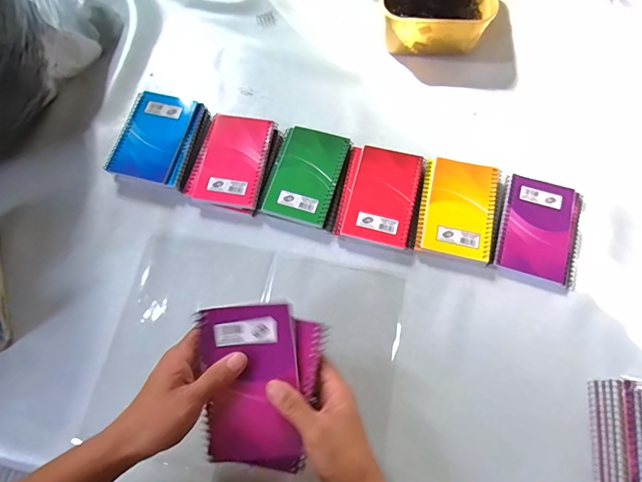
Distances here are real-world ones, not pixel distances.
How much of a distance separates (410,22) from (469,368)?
1.489ft

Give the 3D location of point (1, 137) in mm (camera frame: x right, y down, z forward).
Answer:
(-413, -133, 507)

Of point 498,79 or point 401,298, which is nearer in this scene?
point 401,298

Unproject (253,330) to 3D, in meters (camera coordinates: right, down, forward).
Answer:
(-0.059, 0.078, 0.343)

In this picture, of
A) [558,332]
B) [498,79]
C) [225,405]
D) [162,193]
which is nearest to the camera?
[225,405]

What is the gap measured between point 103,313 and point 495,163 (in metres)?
0.538

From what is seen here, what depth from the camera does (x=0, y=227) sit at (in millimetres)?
507

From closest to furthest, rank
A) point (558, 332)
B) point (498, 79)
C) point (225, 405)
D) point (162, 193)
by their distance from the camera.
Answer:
1. point (225, 405)
2. point (558, 332)
3. point (162, 193)
4. point (498, 79)

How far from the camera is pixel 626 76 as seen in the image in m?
0.578

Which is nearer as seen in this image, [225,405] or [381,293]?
[225,405]

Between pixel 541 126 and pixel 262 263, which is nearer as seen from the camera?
pixel 262 263

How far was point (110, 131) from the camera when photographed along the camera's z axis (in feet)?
1.778

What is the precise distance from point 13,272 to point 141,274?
0.165 meters

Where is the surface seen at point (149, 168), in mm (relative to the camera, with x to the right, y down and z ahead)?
(-229, -97, 524)

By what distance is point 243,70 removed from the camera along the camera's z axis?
1.912 feet

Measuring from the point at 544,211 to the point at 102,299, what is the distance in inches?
22.12

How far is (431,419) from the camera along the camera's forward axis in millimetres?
434

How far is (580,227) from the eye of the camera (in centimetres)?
50.0

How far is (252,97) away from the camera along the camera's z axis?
576 mm

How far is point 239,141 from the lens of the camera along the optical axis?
1.723 feet

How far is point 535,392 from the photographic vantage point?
0.438m

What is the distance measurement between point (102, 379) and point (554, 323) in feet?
1.753

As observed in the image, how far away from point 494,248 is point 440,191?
96mm
